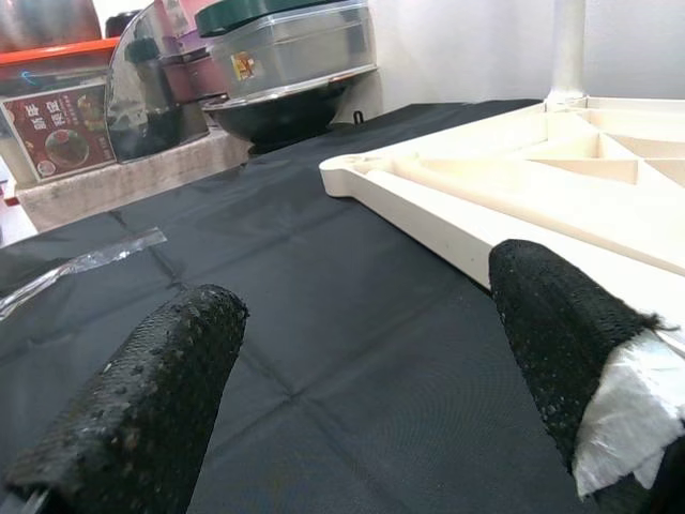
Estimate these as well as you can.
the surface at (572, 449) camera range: 7 centimetres.
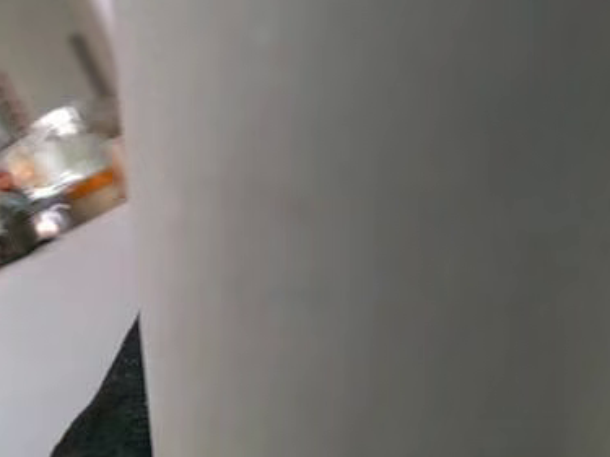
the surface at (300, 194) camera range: 5 centimetres.
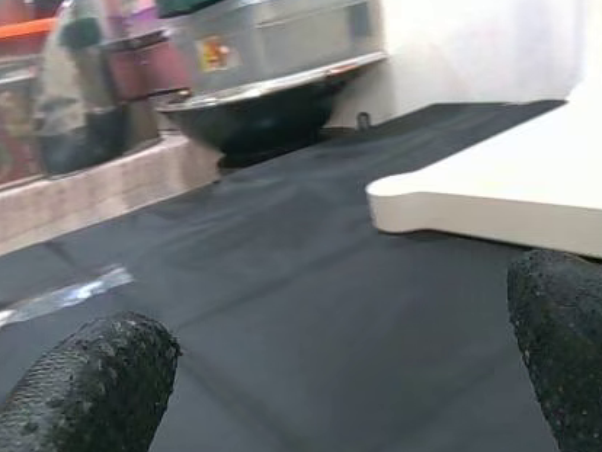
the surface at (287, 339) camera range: 35 centimetres.
